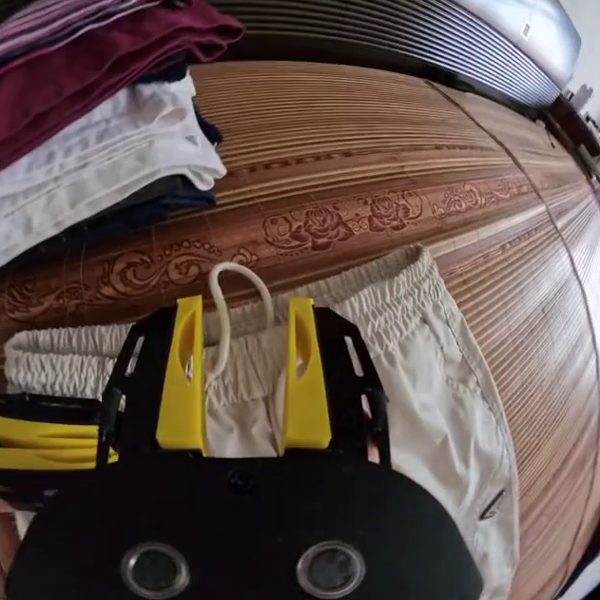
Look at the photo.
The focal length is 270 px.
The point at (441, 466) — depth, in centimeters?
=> Approximately 21.8 cm.
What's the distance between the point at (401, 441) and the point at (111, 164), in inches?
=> Approximately 12.4 in.
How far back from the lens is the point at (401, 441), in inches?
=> Approximately 8.3 in.
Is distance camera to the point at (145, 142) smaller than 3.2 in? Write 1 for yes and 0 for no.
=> 0
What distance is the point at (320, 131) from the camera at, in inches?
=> Approximately 13.7 in.
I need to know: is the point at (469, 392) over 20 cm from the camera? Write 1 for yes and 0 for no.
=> 1
